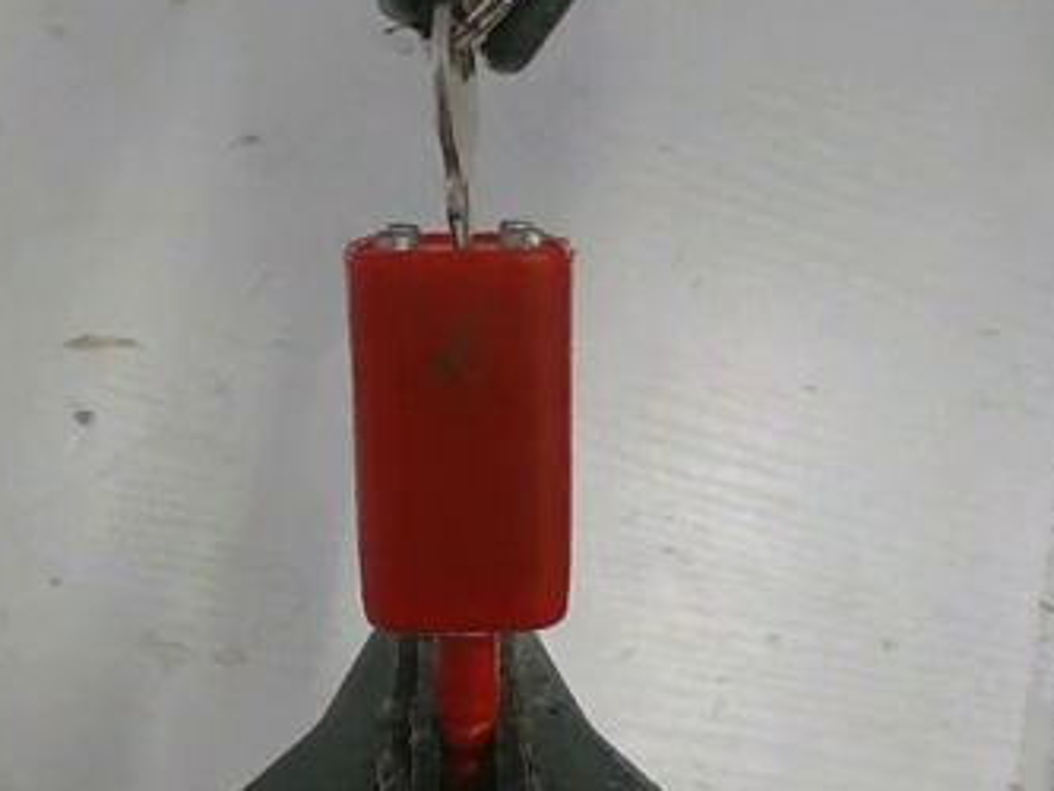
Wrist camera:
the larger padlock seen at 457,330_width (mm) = 17
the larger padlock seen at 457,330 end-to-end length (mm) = 30
